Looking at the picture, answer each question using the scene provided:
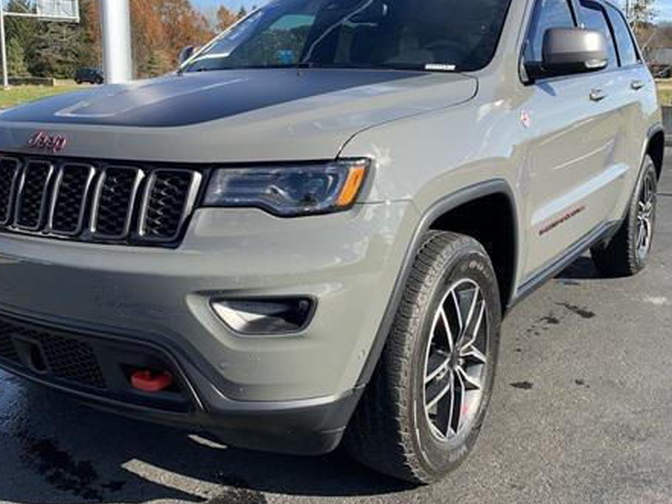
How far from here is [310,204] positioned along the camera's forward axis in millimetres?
2118

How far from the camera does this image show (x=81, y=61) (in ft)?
255

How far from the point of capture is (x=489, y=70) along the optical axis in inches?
120

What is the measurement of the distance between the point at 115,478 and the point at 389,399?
3.74ft

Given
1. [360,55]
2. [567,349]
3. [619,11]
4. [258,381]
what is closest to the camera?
[258,381]

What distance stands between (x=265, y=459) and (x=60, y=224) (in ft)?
4.10

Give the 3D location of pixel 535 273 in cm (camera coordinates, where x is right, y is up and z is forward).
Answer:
(92, -10, 349)

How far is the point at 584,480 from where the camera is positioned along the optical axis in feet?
9.25

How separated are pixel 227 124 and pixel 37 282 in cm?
76

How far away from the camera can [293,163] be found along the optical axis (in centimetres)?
215

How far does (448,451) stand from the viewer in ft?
8.91

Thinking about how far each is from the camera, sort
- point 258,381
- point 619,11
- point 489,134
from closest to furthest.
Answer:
1. point 258,381
2. point 489,134
3. point 619,11

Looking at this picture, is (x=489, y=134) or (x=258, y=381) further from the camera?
(x=489, y=134)

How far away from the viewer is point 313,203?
212 cm

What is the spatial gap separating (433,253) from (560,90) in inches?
59.5

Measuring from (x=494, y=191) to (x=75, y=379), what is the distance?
1634 millimetres

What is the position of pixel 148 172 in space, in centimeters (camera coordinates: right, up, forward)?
(-56, 24, 220)

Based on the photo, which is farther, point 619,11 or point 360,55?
point 619,11

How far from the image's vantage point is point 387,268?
2.22 m

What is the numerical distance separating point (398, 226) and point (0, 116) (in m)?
1.60

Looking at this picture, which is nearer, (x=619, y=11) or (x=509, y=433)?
(x=509, y=433)

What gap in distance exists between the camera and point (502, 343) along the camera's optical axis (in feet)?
13.9

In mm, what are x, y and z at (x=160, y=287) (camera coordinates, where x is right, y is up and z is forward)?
(-489, -98, 2060)
